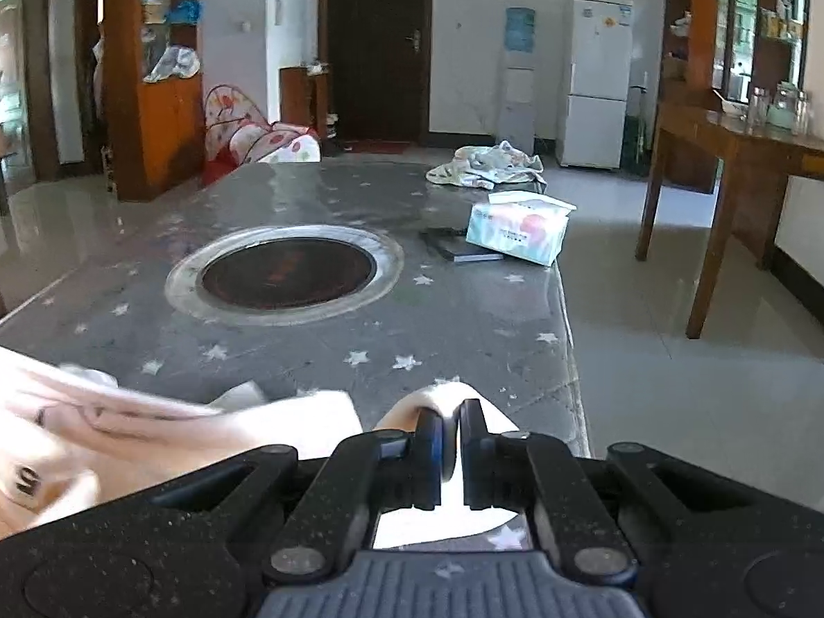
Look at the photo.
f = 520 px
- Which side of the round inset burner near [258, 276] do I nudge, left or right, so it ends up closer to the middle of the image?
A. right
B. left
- B. left
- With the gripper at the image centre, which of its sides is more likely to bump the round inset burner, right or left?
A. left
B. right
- A. left
